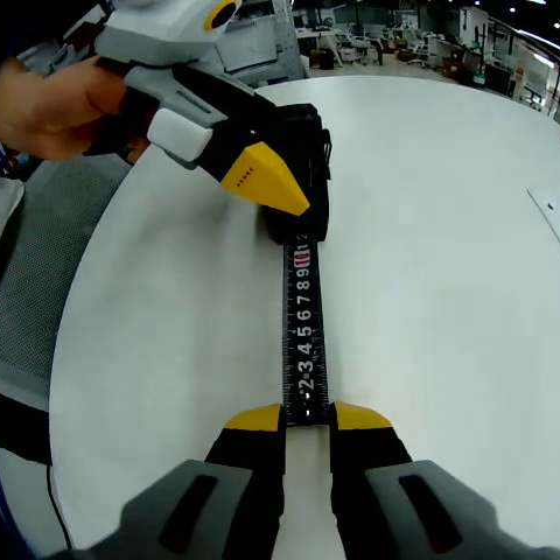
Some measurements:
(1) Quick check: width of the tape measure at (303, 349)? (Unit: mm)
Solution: 20 millimetres.
